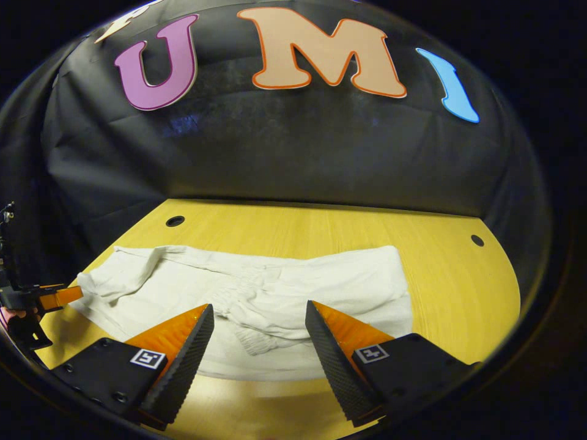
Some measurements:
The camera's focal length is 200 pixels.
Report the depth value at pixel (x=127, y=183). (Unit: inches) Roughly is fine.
It's 16 in away.

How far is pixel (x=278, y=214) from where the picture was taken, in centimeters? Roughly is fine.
About 54 cm from the camera.

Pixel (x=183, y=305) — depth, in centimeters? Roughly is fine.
Maybe 23 cm.

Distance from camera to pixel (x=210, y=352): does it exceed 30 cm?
No

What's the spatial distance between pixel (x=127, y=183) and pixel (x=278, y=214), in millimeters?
roughly 476 mm

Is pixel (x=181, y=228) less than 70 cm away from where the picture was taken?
Yes

